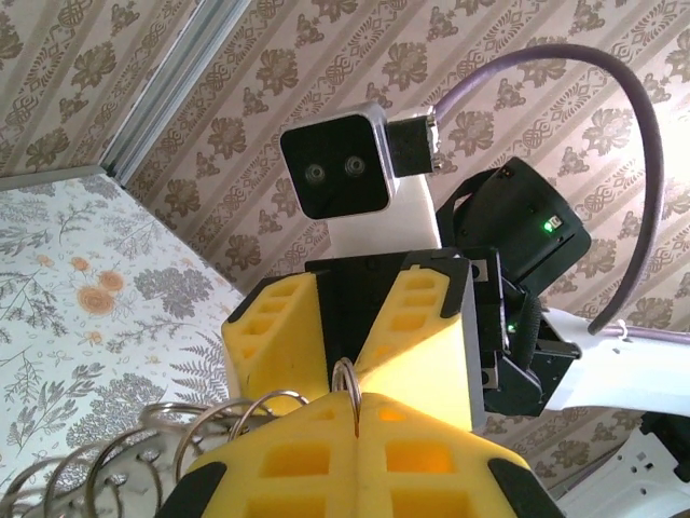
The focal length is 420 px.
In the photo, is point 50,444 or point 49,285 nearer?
point 50,444

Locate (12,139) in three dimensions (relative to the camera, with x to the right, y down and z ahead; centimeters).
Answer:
(-40.4, -14.4, 49.9)

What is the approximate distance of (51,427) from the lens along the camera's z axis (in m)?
0.349

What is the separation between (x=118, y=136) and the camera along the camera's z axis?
2.232 ft

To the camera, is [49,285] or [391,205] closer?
[391,205]

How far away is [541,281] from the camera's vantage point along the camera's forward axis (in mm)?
253

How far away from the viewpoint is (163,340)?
0.501 meters

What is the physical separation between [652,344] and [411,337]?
0.287m

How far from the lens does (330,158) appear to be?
6.91 inches

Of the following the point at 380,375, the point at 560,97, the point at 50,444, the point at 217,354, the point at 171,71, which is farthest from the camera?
the point at 171,71

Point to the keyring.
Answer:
(346,362)

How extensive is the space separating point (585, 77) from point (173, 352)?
0.668 m

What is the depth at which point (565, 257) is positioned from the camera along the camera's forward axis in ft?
0.801

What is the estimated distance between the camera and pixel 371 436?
0.071m

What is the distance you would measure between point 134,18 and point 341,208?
50.4cm

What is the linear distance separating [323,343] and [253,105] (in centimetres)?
58.5

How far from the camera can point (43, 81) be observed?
472mm

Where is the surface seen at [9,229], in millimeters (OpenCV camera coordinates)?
(-375, -34, 459)
